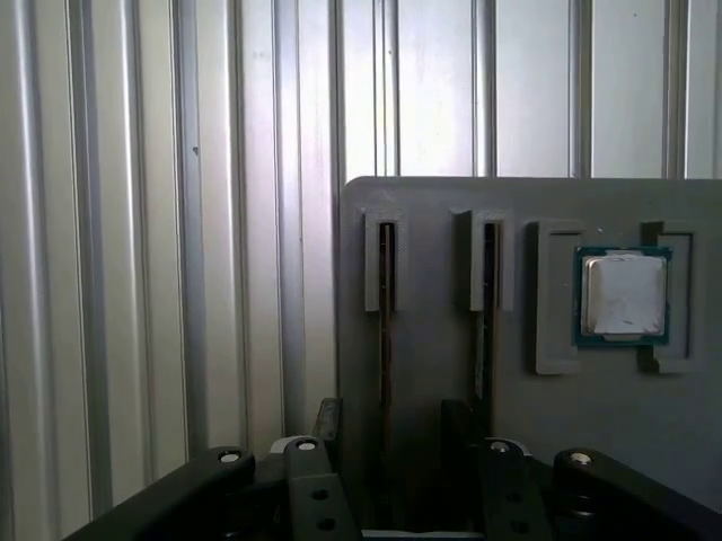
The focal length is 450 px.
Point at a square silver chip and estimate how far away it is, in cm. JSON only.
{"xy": [623, 282], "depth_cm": 16.3}
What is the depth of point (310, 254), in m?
0.179
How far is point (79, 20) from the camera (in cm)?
17.4
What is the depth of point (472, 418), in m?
0.137
